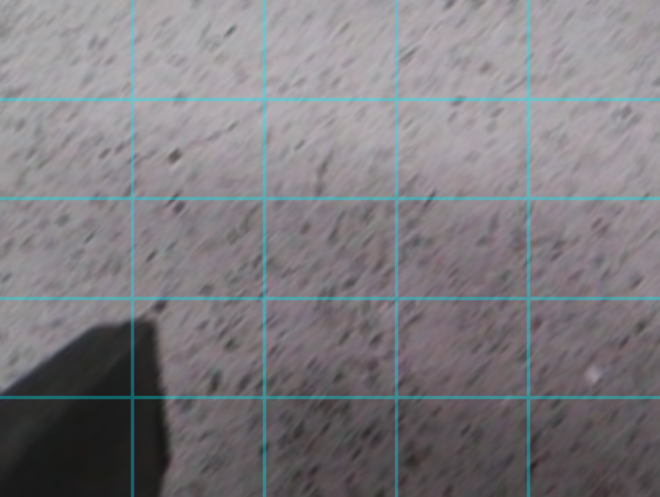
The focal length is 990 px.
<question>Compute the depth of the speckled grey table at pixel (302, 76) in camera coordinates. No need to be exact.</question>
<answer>0.23 m or so.</answer>
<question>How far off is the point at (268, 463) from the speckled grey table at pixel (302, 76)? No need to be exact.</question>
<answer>Somewhere around 0.08 m.</answer>
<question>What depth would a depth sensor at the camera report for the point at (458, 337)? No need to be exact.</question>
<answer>The camera is 0.22 m from the point at (458, 337).</answer>
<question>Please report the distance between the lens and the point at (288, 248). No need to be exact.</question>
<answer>0.22 m from the camera.</answer>
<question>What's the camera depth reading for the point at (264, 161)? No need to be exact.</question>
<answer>0.22 m or so.</answer>
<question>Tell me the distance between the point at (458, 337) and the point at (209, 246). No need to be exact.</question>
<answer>I get 0.06 m.</answer>
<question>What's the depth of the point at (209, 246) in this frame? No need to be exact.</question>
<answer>0.22 m or so.</answer>
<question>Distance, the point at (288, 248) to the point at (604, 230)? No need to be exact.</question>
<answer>The distance is about 0.07 m.</answer>
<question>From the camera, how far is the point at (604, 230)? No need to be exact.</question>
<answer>The point at (604, 230) sits about 0.22 m away.</answer>
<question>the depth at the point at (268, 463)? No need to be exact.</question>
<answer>Approximately 0.21 m.</answer>
